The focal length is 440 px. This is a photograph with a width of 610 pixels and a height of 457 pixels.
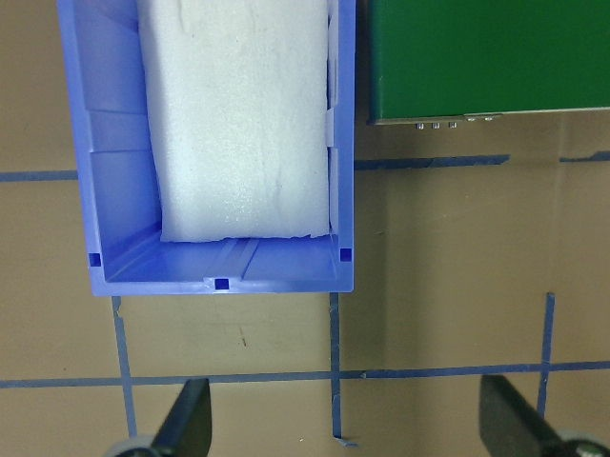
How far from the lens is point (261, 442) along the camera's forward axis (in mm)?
529

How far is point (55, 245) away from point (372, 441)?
1.396ft

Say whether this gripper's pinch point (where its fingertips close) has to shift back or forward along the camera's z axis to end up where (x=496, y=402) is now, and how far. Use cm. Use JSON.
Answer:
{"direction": "back", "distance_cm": 2.8}

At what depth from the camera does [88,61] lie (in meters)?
0.32

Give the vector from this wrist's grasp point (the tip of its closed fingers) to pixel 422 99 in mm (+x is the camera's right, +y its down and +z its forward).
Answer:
(85, -168, 213)

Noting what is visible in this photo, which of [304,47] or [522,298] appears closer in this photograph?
[304,47]

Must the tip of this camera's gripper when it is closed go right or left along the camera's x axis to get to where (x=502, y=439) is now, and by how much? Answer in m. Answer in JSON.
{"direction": "right", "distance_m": 0.044}

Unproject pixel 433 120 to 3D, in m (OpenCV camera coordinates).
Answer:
(0.107, -0.094, 0.378)

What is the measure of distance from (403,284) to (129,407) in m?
0.35

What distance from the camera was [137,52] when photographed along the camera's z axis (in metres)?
0.40

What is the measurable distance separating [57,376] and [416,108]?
0.49m

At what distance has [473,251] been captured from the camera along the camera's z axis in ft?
1.57

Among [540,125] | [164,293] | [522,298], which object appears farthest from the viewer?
[522,298]

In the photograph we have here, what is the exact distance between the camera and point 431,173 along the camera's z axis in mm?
462

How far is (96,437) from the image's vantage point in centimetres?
52.7

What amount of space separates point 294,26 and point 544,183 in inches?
11.85

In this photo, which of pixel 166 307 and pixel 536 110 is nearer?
pixel 536 110

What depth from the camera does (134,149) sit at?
0.39m

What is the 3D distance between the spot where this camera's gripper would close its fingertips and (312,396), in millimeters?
382

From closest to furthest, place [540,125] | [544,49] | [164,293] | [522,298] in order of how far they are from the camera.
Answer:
[164,293] < [544,49] < [540,125] < [522,298]

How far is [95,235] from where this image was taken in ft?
1.09

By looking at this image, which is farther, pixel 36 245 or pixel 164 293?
pixel 36 245

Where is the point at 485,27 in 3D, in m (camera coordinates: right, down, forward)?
(0.146, -0.167, 0.362)

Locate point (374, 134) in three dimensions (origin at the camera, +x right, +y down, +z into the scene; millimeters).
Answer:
(68, -98, 453)

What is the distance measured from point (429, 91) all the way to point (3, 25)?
41.3 centimetres

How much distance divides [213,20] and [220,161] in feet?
0.41

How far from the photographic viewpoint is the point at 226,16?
15.69 inches
